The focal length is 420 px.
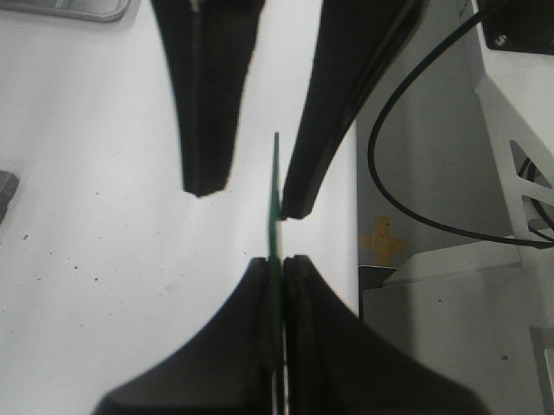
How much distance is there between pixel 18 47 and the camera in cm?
31.6

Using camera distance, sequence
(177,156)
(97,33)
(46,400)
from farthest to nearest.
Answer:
1. (97,33)
2. (177,156)
3. (46,400)

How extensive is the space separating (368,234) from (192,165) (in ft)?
3.180

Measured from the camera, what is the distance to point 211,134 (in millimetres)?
118

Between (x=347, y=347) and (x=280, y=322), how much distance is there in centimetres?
3.8

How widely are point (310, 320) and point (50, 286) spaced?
0.688 ft

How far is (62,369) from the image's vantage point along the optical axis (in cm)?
22.5

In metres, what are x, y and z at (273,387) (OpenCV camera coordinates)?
(-0.001, 0.037, 0.079)

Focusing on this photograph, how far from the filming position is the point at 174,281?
0.250 meters

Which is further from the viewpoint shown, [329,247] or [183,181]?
[329,247]

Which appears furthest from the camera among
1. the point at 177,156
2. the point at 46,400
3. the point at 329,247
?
the point at 177,156

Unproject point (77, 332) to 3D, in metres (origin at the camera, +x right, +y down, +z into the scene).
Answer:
(-0.109, 0.079, 0.234)

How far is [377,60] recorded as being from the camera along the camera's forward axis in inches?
4.00

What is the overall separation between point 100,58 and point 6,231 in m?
0.141

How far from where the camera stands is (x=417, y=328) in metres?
0.619

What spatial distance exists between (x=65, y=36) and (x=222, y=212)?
0.618 ft

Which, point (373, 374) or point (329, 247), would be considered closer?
point (373, 374)

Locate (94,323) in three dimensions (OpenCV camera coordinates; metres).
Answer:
(-0.101, 0.075, 0.236)

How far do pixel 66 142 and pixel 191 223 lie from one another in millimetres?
103

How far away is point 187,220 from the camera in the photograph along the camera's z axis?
0.877 feet

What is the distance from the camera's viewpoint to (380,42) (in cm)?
9.9

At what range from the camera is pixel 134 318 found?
0.786 ft

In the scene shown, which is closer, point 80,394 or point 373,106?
point 80,394
